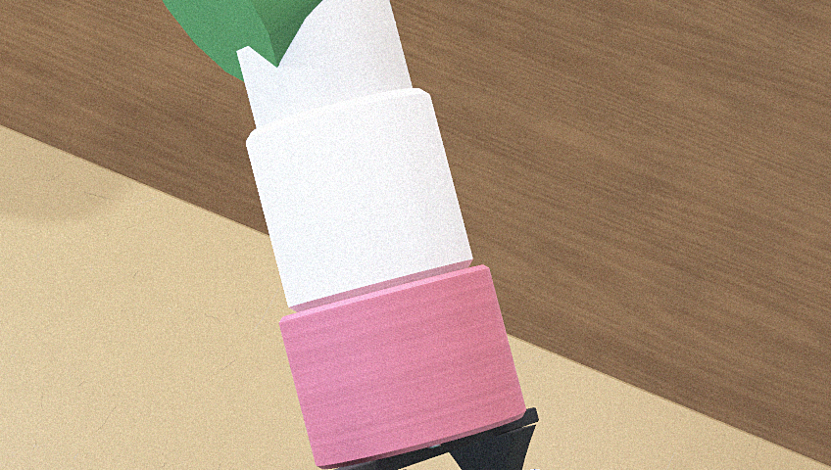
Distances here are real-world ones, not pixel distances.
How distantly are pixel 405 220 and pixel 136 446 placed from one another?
1.465ft

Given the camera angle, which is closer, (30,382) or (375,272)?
(375,272)

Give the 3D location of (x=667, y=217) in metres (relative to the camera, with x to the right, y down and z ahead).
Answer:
(0.219, -0.015, 2.059)

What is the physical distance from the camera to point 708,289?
6.651 feet

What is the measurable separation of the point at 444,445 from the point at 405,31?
1269 mm

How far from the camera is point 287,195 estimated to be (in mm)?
883

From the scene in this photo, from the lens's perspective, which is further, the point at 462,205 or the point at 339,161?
the point at 462,205

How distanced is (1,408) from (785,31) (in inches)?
42.05

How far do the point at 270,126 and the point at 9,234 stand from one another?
1.601 ft

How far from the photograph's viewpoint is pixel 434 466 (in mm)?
1280

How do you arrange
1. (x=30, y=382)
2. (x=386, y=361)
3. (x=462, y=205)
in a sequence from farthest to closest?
1. (x=462, y=205)
2. (x=30, y=382)
3. (x=386, y=361)

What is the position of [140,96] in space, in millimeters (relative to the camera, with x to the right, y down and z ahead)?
(-243, -123, 2101)

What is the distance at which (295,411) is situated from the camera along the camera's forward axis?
129.3 cm

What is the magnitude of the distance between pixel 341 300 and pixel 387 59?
93 mm

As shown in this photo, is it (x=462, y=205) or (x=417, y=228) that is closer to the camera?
(x=417, y=228)

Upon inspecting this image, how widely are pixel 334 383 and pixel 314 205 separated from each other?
6.6 centimetres

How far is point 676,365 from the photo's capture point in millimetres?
1992

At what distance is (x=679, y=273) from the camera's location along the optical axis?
6.671 feet

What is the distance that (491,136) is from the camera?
6.864 feet

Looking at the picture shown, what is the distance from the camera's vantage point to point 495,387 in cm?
88.0

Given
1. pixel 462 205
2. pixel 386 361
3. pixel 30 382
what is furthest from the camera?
pixel 462 205

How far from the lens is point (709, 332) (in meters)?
2.01

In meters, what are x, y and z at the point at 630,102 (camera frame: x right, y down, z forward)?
(0.192, -0.118, 2.113)
